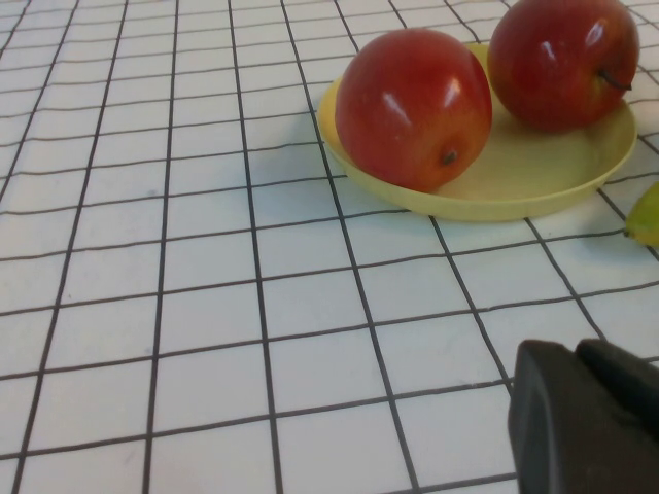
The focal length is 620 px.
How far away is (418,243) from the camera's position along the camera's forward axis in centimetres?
30.8

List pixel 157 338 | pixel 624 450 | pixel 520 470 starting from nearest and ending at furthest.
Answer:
pixel 624 450 < pixel 520 470 < pixel 157 338

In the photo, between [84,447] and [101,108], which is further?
[101,108]

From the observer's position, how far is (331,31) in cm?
49.6

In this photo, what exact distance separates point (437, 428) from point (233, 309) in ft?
0.34

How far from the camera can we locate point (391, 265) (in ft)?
0.98

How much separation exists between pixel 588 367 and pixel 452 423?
0.14 metres

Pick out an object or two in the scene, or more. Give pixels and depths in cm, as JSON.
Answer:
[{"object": "yellow plate", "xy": [535, 170], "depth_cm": 34.5}]

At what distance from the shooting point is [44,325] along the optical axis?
11.06 inches

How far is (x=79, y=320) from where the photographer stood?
28.2 centimetres

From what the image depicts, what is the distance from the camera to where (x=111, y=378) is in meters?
0.26

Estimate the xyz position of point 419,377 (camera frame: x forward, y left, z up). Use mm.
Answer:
(250, -38, -49)

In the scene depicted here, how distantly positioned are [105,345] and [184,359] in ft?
0.12

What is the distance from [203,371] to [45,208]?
15.3 centimetres

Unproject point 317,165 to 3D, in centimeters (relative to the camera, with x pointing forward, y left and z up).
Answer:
(36.2, 0.4, 5.2)

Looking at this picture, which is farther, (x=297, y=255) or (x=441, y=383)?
(x=297, y=255)

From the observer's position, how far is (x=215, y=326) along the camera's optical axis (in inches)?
10.83

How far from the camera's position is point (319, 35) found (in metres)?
0.49
